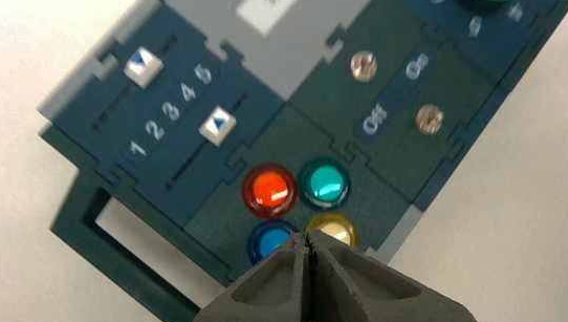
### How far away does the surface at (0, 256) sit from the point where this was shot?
approx. 13.1 in

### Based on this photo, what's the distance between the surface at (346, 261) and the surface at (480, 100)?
approx. 9.1 in

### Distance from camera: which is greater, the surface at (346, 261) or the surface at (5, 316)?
the surface at (5, 316)

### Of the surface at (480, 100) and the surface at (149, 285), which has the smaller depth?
the surface at (149, 285)

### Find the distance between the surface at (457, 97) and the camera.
approx. 11.8 in

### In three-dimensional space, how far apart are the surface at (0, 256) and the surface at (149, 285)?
approx. 6.0 in

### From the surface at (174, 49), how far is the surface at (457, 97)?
approx. 7.2 in

